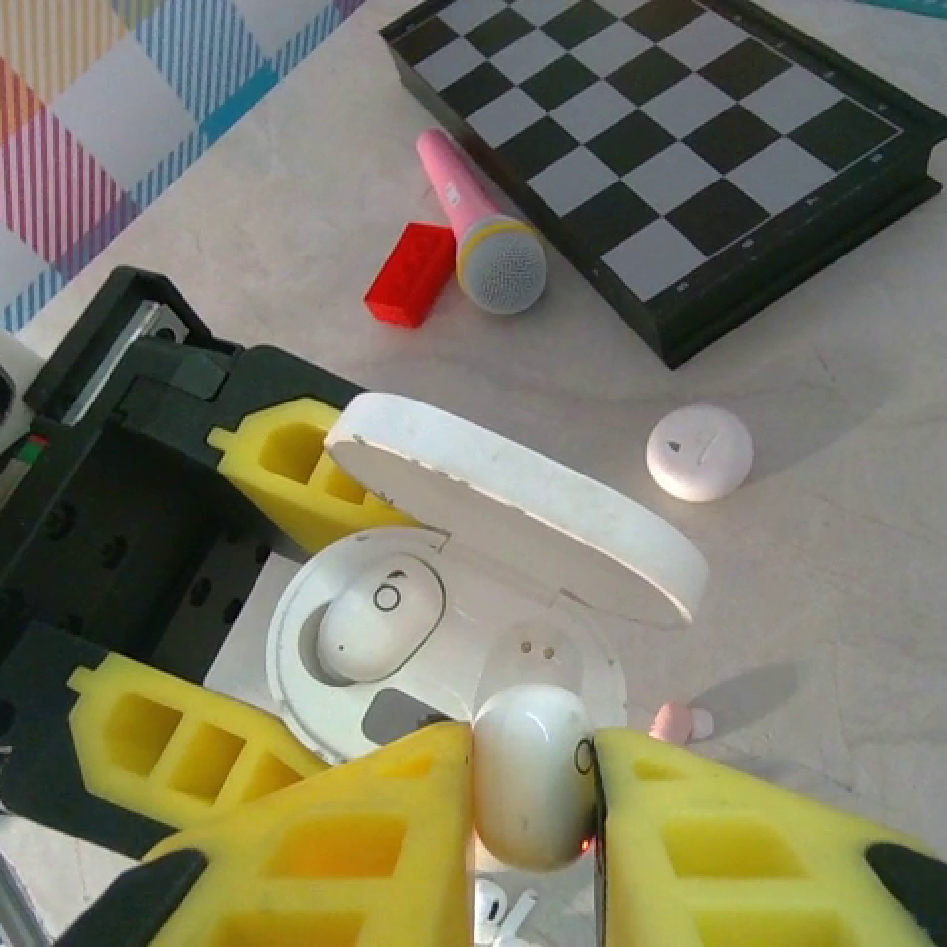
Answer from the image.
(1) To list the seated earbud at x=379, y=614 ahead of the bare socket when naming things across the image from one edge to the other, which edge, right or left, do you begin at?
Solution: Left.
(2) Between the seated earbud at x=379, y=614 and the bare socket, which would min() with key set to pixel x return, the bare socket or the seated earbud at x=379, y=614?
Solution: The seated earbud.
